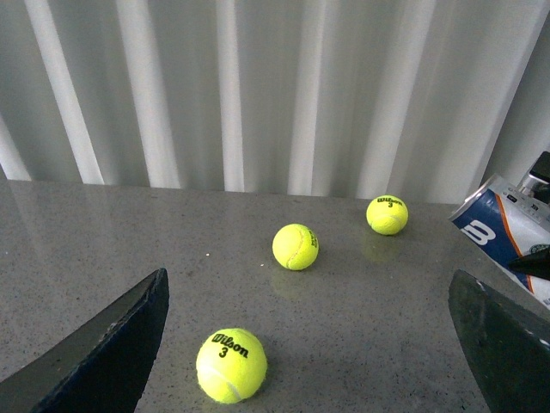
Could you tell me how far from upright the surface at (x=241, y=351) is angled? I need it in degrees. 66 deg
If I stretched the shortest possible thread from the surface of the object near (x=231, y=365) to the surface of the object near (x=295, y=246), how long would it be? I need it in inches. 6.0 inches
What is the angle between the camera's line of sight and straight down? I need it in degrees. 60 deg
